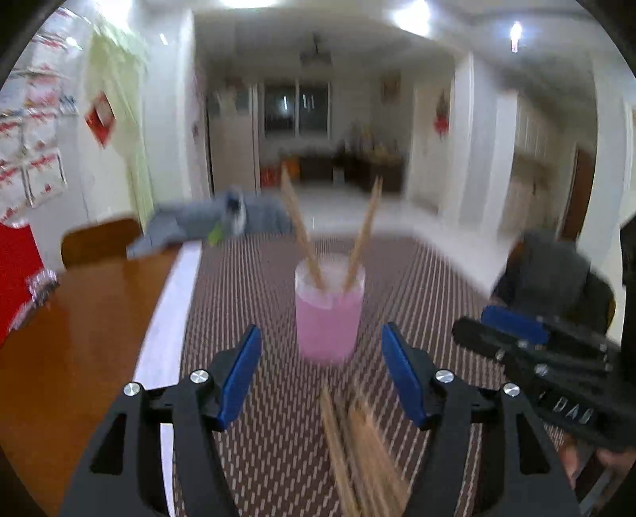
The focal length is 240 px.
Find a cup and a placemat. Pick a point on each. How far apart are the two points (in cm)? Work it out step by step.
Cup: at (328, 316), depth ~ 25.2 cm
Placemat: at (274, 455), depth ~ 19.3 cm
Gap across the image ~ 15.3 cm
Depth gap = 25.2 - 19.3 = 5.9 cm
Straight-line distance = sqrt(gap across the image**2 + depth gap**2) = sqrt(15.3**2 + 5.9**2) = 16.4 cm
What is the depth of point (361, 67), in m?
3.485
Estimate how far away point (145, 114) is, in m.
1.439
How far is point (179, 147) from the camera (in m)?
1.715
